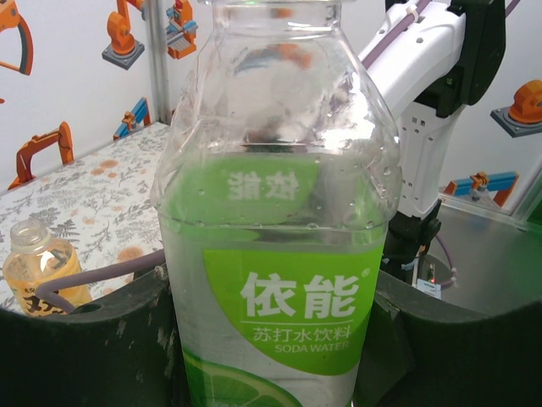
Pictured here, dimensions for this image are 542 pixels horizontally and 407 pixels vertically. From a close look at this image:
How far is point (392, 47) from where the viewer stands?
261mm

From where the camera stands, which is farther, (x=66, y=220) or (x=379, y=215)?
(x=66, y=220)

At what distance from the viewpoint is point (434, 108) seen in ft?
1.14

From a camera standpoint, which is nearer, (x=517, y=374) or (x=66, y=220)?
(x=517, y=374)

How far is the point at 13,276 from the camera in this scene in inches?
11.92

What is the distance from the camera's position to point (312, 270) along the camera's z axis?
2.83 inches

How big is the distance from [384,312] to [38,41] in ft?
2.82

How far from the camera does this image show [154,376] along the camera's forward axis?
77mm

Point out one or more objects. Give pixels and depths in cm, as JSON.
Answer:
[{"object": "held bottle", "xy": [38, 267], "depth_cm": 30.7}, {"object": "lime-green label", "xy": [284, 281], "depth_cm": 7.3}]

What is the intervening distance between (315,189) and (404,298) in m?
0.04

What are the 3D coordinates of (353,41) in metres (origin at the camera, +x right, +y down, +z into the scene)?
(0.188, -0.356, 0.723)

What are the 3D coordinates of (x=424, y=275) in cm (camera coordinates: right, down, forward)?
(28.5, 12.9, 59.9)

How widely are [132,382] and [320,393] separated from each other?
48 mm

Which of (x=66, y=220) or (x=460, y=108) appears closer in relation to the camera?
(x=460, y=108)

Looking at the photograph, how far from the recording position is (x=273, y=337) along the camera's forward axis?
7.9 centimetres

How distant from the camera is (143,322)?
0.229 ft

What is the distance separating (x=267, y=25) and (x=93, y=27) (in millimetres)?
896

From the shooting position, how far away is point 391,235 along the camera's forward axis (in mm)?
567
